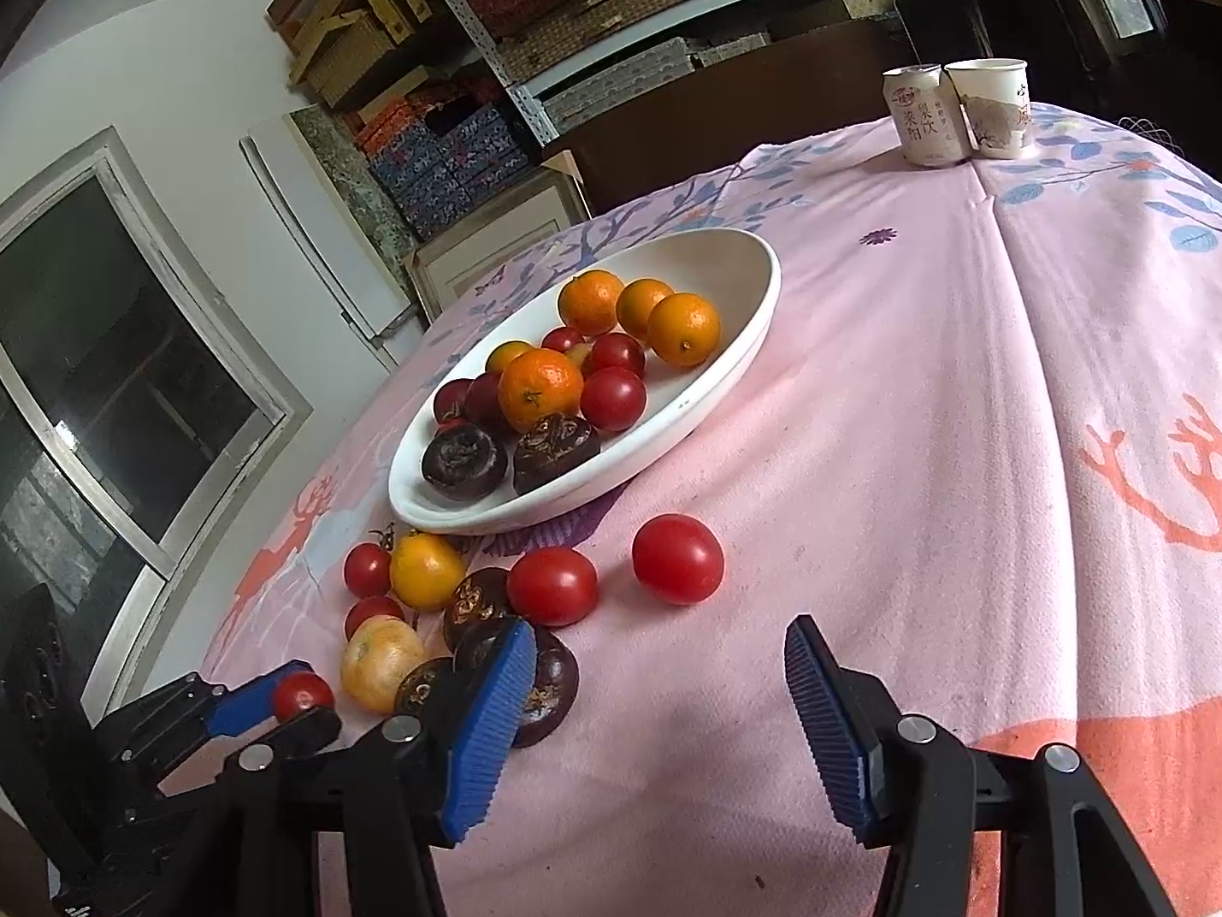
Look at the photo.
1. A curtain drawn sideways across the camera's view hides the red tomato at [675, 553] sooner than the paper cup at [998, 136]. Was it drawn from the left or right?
Left
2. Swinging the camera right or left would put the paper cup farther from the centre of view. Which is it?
Left
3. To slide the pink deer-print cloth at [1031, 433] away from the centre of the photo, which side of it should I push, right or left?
Left
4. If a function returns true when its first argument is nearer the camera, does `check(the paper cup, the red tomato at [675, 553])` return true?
No
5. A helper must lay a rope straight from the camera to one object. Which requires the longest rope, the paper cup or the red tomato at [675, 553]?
The paper cup
